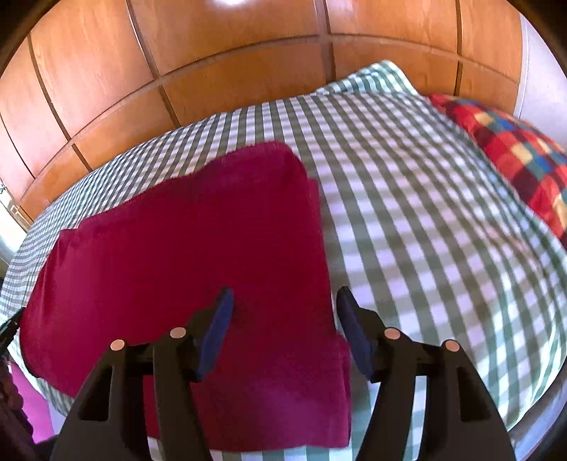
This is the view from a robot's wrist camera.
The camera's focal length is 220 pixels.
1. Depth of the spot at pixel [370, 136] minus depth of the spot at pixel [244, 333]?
Roughly 13.4 cm
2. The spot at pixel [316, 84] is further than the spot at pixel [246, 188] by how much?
Roughly 21.0 cm
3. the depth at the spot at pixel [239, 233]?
Roughly 17.1 cm
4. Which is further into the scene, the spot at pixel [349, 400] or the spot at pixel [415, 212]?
The spot at pixel [415, 212]
